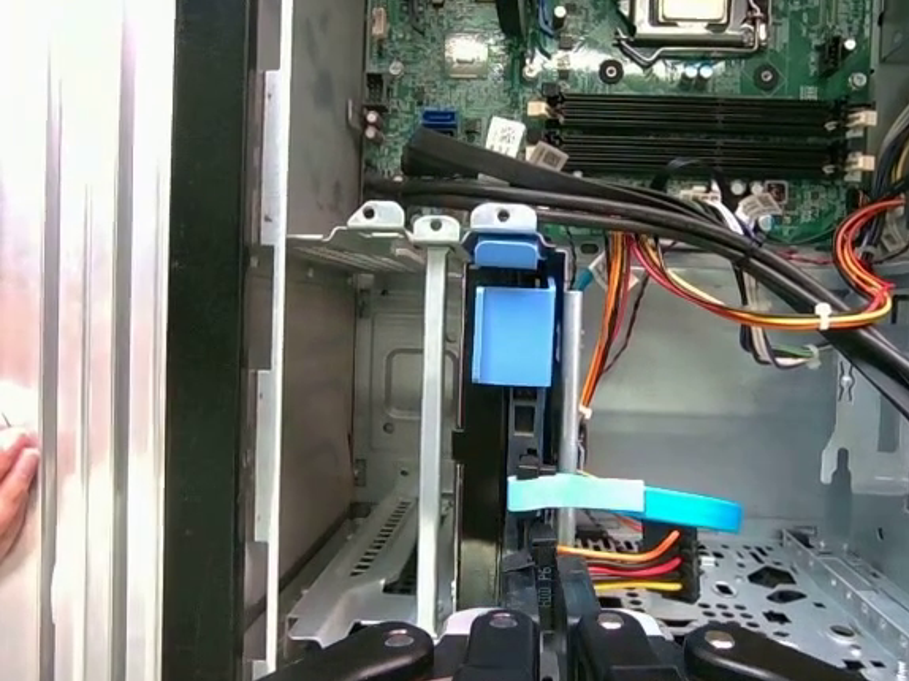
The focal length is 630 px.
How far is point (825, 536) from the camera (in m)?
0.316
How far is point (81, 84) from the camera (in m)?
0.329
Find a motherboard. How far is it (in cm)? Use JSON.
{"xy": [613, 60], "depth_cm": 30.3}
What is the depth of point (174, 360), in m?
0.153
